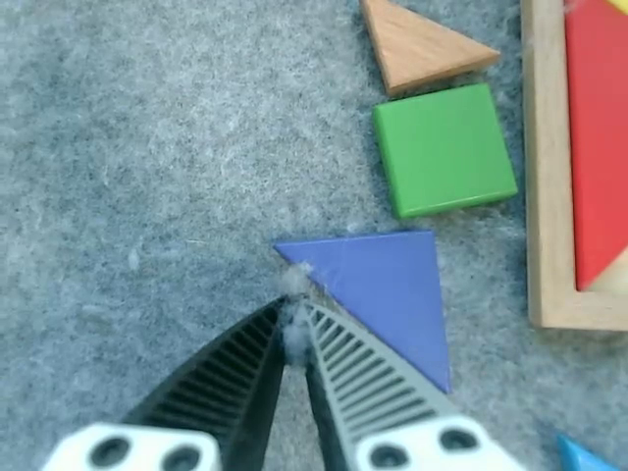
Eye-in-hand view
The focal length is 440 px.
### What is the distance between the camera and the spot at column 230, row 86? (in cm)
Depth: 14.8 cm.

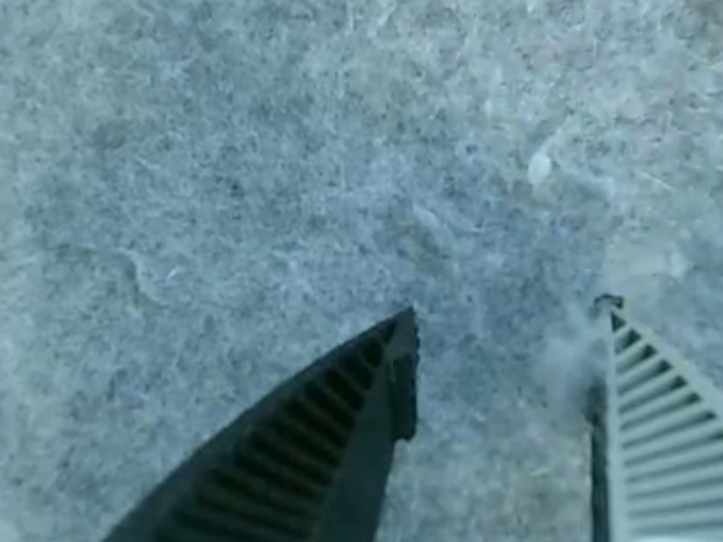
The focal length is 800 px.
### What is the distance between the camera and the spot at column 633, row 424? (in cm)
Depth: 9.3 cm.

